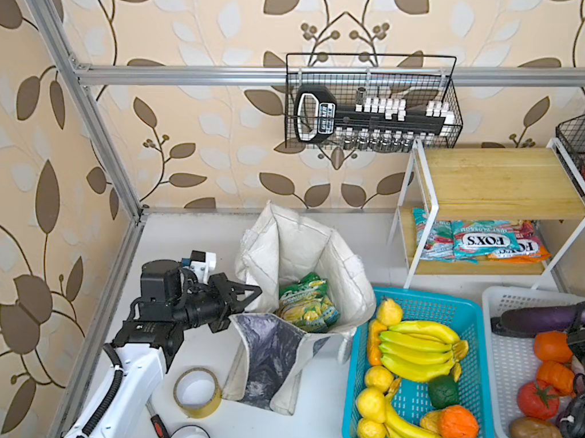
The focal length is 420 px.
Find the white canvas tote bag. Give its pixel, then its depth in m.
(317, 293), 0.912 m
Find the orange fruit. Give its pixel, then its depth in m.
(457, 424), 0.757 m
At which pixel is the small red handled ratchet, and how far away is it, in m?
(161, 430), 0.833 m
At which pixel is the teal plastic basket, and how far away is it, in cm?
(462, 310), 91.2 cm
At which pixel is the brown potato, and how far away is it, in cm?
(532, 430), 78.7 cm
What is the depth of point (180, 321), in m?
0.646
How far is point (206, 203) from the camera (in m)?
1.254
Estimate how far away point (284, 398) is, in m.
0.883
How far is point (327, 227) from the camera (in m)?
0.831
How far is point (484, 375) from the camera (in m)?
0.816
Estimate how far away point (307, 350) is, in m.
0.815
